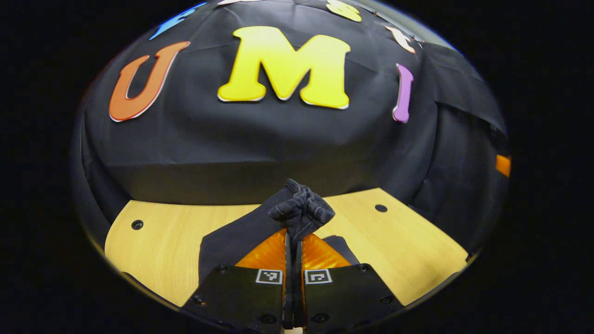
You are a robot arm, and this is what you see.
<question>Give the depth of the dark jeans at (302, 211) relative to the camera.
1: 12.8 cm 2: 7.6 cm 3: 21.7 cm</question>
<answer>1</answer>
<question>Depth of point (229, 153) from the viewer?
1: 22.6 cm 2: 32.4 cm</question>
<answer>2</answer>
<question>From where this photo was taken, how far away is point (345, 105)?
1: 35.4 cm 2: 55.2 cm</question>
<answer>1</answer>
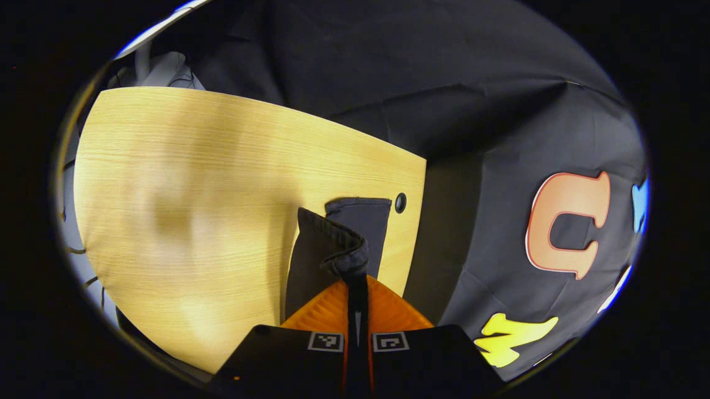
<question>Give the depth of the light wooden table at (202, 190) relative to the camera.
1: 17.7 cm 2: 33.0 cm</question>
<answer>1</answer>
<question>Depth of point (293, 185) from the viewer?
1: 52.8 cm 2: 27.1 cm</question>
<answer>2</answer>
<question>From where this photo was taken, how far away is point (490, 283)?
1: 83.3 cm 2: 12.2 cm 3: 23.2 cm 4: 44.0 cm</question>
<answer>4</answer>
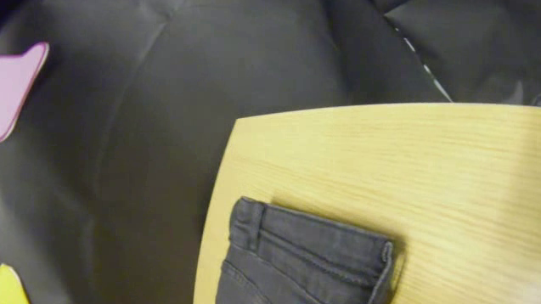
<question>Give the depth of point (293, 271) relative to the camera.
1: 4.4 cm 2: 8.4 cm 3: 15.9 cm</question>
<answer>3</answer>
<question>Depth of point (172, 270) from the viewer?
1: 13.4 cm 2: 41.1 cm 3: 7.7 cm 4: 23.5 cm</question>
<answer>2</answer>
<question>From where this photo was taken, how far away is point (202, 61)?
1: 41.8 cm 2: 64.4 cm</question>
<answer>1</answer>
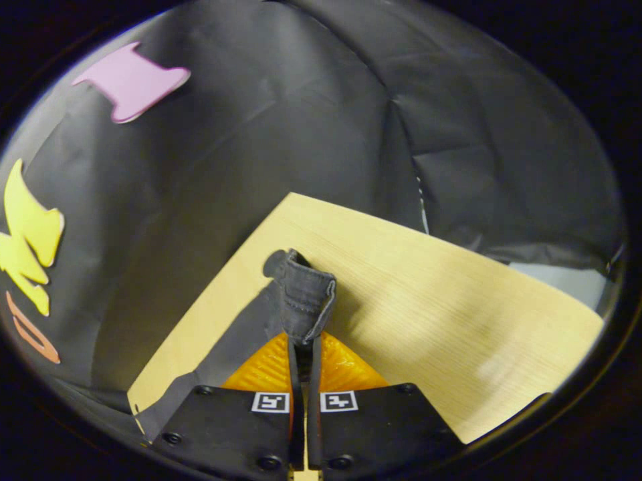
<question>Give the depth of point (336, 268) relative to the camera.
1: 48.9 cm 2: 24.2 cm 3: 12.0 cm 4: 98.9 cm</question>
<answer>2</answer>
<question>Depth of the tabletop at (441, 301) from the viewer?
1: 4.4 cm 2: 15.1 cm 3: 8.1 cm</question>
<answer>2</answer>
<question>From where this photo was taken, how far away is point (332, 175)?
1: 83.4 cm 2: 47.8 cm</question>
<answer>2</answer>
